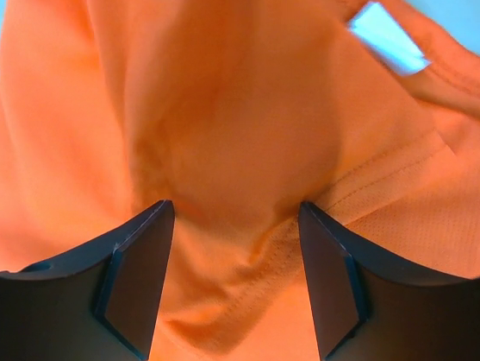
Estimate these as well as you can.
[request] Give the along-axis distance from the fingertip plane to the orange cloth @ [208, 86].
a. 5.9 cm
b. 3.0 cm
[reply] b. 3.0 cm
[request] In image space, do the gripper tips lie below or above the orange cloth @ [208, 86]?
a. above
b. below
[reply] b. below
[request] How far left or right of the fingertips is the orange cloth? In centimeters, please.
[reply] 1.0 cm left
